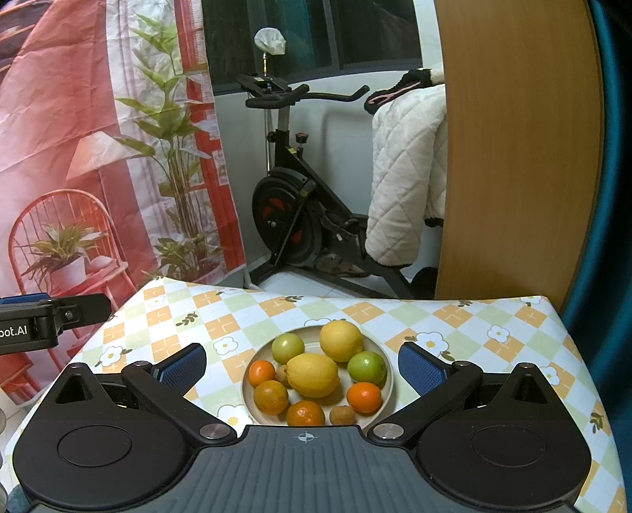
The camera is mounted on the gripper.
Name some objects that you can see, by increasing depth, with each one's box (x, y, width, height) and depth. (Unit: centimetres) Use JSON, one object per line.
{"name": "orange fruit", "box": [286, 400, 39, 27], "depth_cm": 30.1}
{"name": "small brown fruit", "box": [329, 406, 27, 19], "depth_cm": 30.9}
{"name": "orange fruit", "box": [346, 382, 36, 32], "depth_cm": 31.5}
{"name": "orange fruit", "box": [254, 380, 35, 35], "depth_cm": 32.7}
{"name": "yellow lemon", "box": [286, 353, 53, 45], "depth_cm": 33.4}
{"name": "green fruit", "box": [347, 351, 40, 33], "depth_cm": 34.3}
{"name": "orange fruit", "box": [248, 360, 28, 28], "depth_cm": 36.8}
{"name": "small brown fruit", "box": [276, 365, 13, 22], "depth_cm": 37.2}
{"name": "yellow lemon", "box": [319, 320, 44, 43], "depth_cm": 38.1}
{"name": "green fruit", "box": [271, 333, 34, 32], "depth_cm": 39.1}
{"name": "round plate", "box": [241, 326, 152, 105], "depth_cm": 43.9}
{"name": "white quilted jacket", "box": [365, 84, 82, 182], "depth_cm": 63.6}
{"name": "black exercise bike", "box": [237, 75, 199, 224], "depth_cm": 129.6}

